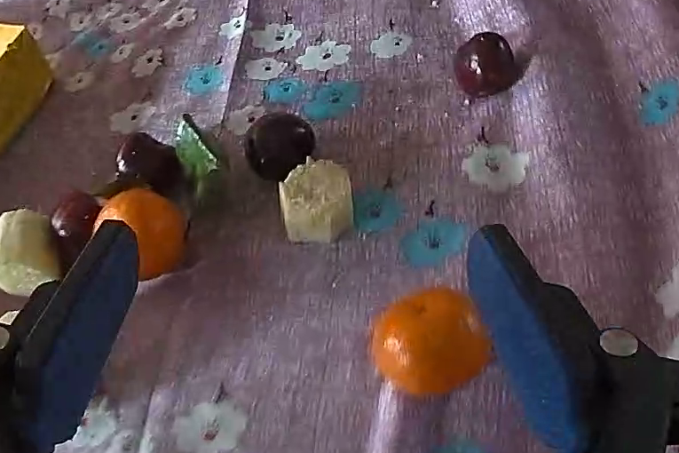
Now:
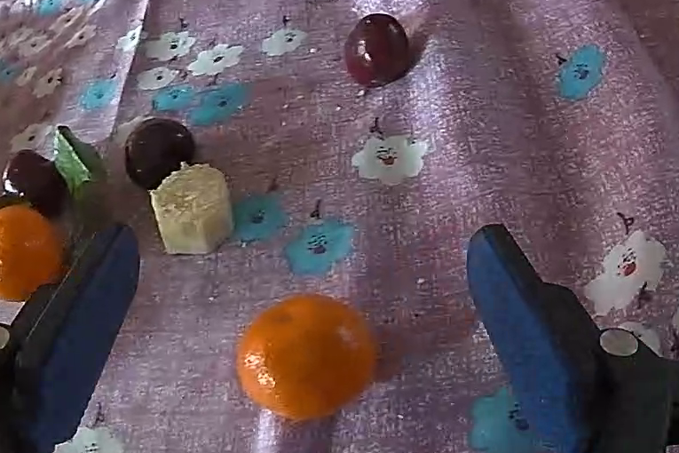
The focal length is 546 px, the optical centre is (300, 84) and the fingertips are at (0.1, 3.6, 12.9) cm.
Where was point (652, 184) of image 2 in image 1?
out of view
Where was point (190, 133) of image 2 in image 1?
[310, 128]
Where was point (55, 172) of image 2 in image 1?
[172, 157]
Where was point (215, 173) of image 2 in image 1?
[339, 169]
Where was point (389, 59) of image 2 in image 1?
[496, 74]
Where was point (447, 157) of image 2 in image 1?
[548, 170]
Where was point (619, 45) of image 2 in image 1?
out of view
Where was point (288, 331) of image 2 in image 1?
[425, 318]
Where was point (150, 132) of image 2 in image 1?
[272, 125]
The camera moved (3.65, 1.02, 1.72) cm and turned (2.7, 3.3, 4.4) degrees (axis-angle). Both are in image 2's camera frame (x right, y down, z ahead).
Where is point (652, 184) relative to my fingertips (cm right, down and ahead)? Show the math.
In image 1: out of view, so can't triangulate
Depth by eye ≈ 13.7 cm
Right of the camera ≈ 10.5 cm
Down from the camera ≈ 3.0 cm
From the fingertips = (right, down, depth) − fingertips = (10.5, 3.0, 13.7) − (0.1, 3.6, 12.9) = (10.4, -0.6, 0.8) cm
If I closed now, would that point be between the fingertips? no
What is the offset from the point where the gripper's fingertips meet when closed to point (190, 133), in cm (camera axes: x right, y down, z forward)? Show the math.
In image 1: (310, 128)
Lens distortion: small
Corrected for the turn = (310, 128) rotated by (-2.7, -3.3, -4.4) degrees = (283, 154)
Parallax in x = 283 − 190 = 93 px
Pixels from centre = 283 − 300 = -17 px
Depth = (focal length × move right − pixels from centre × move ahead) ÷ parallax = (546 × 3.65 − (-17) × 1.72) ÷ 93 = (1992.9 − (-29.24)) ÷ 93 = 2022.14 ÷ 93 = 21.7 cm
Right of the camera = (x − centre x) × depth ÷ focal length = (190 − 300) × 21.7 ÷ 546 = -4.4 cm
Down from the camera = (y − centre y) × depth ÷ focal length = (133 − 84) × 21.7 ÷ 546 = 1.9 cm
From the fingertips = (right, down, depth) − fingertips = (-4.4, 1.9, 21.7) − (0.1, 3.6, 12.9) = (-4.5, -1.7, 8.8) cm
If I closed now, would that point be between the fingertips? no
